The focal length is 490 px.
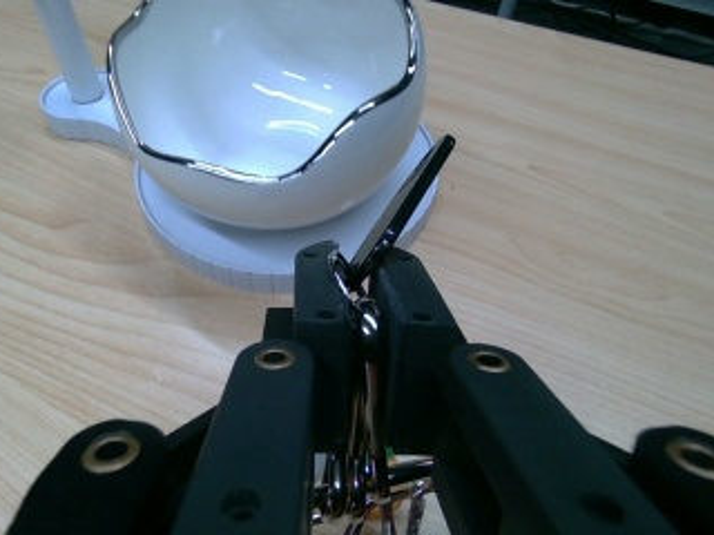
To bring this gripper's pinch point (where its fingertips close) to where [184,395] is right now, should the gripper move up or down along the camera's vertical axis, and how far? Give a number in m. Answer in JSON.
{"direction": "down", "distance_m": 0.045}

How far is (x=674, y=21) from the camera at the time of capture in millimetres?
1684

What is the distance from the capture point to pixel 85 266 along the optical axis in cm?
23.2

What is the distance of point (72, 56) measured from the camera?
0.269 metres

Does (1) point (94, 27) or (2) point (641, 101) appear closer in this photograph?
(2) point (641, 101)

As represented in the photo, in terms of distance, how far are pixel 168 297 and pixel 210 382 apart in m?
0.050

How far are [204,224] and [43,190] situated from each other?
0.108 metres

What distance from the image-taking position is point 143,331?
213 millimetres

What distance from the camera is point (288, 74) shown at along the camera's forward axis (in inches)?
10.43

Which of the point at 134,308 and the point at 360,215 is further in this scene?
the point at 360,215

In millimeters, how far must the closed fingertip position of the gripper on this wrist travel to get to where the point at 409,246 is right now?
144

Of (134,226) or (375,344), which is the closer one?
(375,344)

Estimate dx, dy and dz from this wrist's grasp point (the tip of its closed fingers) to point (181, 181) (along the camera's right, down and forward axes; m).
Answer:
(-0.068, -0.043, 0.073)

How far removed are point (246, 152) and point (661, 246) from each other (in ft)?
0.728

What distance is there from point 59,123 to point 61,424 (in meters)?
0.191

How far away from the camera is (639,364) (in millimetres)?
225

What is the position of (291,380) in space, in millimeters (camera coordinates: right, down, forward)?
(-9, 16, 68)

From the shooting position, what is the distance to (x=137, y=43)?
20.8 cm

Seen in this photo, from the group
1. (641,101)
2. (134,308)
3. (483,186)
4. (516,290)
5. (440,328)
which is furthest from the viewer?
(641,101)

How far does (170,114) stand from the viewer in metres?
0.228

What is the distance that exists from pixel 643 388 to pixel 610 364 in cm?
1.5

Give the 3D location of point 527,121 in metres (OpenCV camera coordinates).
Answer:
(0.110, -0.095, 0.326)

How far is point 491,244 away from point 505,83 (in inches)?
6.01

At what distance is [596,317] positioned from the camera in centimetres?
23.8

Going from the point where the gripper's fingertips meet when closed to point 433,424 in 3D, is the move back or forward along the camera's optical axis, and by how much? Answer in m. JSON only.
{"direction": "back", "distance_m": 0.031}

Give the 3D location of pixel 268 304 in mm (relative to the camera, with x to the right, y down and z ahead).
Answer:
(-42, 17, 227)

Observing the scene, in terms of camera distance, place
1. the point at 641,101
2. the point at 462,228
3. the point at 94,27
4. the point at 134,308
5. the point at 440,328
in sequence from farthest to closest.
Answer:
the point at 94,27 → the point at 641,101 → the point at 462,228 → the point at 134,308 → the point at 440,328
